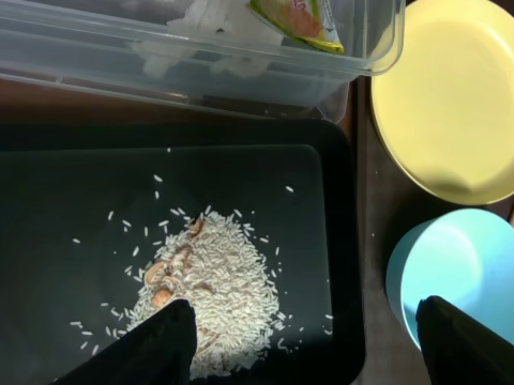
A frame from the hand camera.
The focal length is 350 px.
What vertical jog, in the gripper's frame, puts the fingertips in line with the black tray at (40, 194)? The up/down move of the end effector in its own frame that lines it up with the black tray at (40, 194) is 2.8 centimetres down.
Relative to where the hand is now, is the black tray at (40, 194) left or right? Should be left.
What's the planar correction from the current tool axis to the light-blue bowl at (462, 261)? It's 13.5 centimetres right and 10.9 centimetres down in the gripper's frame.
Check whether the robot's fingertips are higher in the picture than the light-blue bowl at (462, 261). No.
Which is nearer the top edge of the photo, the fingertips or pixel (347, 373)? The fingertips are nearer the top of the photo than pixel (347, 373).
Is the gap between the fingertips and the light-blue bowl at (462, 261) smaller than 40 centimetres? yes
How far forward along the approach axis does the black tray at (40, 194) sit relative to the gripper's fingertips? 13.3 centimetres ahead.
